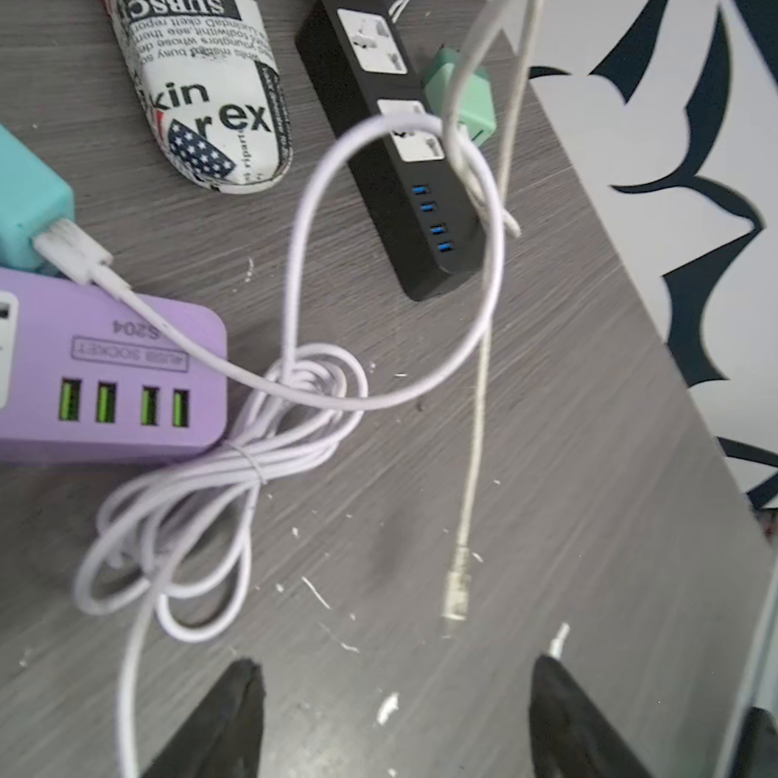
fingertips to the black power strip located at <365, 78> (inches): 10.7
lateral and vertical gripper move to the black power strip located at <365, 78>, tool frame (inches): 0.4 left / 4.6 up
